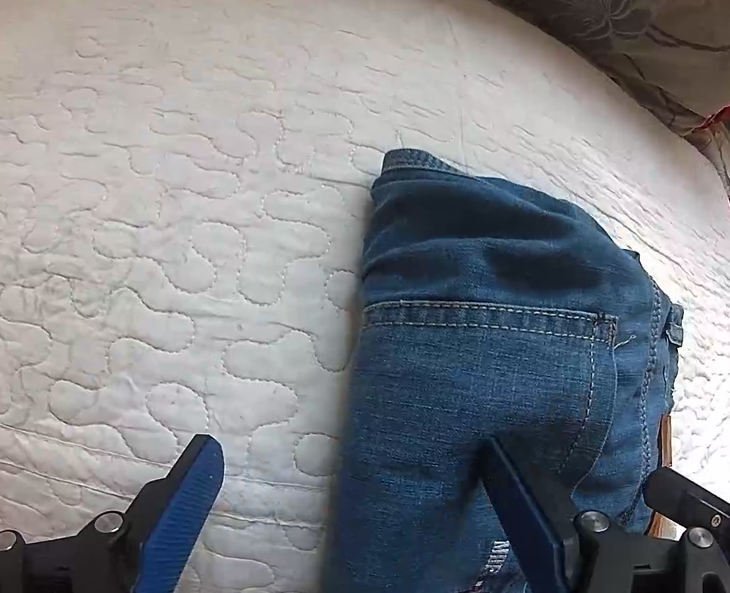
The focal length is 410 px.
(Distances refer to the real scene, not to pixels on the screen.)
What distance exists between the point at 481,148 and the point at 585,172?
90 millimetres

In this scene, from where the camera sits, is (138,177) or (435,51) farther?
(435,51)

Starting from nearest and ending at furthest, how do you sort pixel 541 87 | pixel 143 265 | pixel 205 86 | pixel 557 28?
pixel 143 265 < pixel 205 86 < pixel 541 87 < pixel 557 28

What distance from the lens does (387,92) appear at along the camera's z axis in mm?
181

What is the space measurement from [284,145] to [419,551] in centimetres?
15.1

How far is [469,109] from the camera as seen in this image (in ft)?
0.657

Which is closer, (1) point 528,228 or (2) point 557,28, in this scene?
(1) point 528,228

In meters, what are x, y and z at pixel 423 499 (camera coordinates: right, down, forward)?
(0.018, 0.061, 0.112)

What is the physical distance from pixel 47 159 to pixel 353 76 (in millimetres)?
142

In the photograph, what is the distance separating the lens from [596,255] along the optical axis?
0.431ft

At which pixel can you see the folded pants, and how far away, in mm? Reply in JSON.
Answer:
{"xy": [476, 398], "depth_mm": 118}

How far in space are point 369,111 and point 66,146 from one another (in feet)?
0.425

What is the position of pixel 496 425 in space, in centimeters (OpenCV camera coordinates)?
(4.1, 3.9, 11.7)

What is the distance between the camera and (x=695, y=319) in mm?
230

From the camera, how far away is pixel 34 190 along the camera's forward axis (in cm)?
10.7

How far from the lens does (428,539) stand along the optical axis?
0.111 m

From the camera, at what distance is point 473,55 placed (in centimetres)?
23.2

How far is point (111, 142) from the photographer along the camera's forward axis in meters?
0.124

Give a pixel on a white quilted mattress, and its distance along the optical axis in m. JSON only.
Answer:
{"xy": [120, 214], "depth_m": 0.116}
